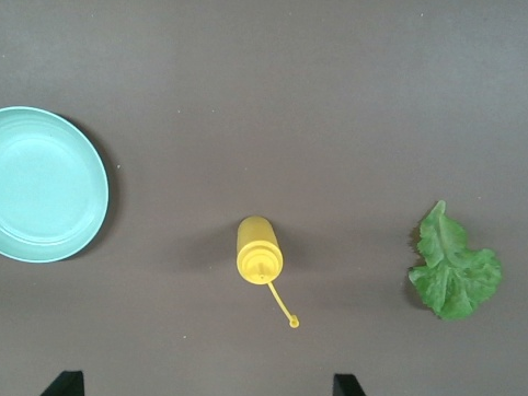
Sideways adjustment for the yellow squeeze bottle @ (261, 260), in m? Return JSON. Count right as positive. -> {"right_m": 0.034}
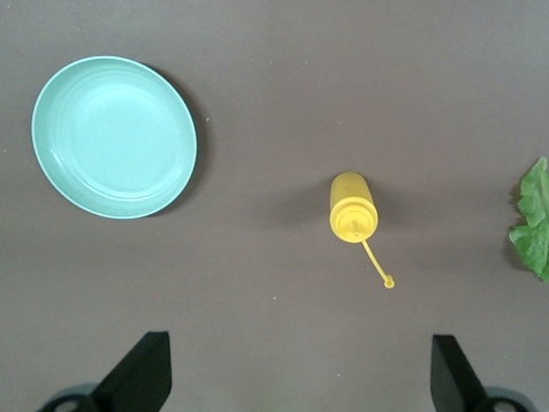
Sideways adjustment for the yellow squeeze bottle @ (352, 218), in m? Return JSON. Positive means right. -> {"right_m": 0.031}
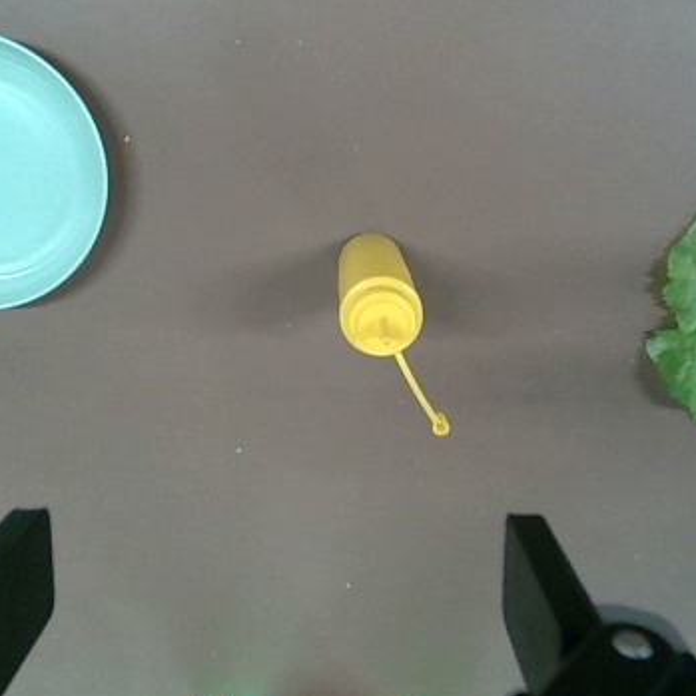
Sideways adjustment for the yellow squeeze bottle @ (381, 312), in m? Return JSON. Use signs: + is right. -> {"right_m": 0.039}
